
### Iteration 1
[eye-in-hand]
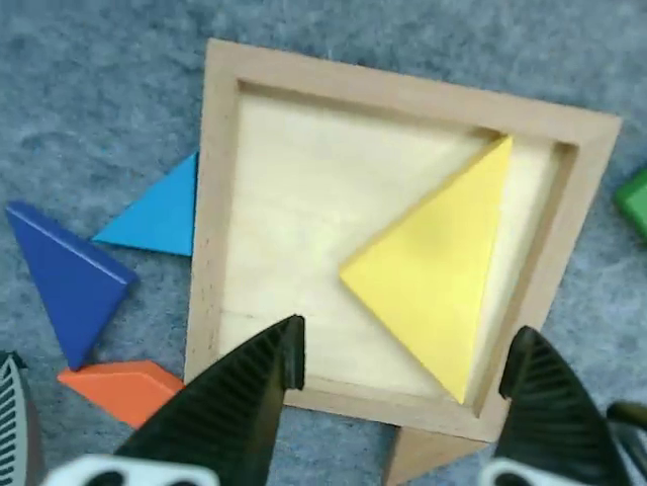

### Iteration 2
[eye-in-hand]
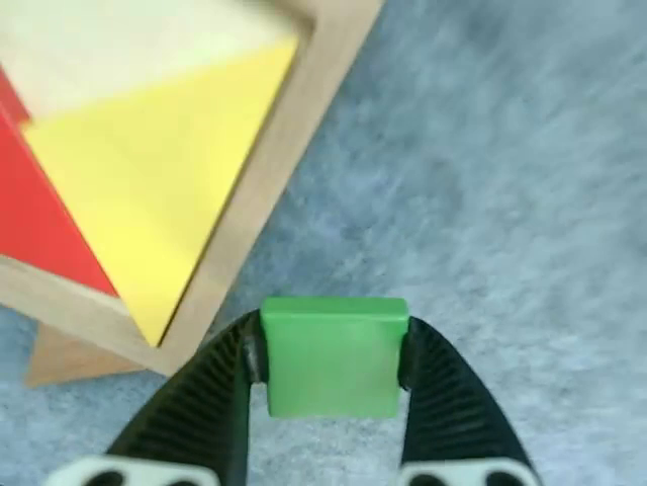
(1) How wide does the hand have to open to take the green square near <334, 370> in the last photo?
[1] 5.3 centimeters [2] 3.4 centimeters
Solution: 2
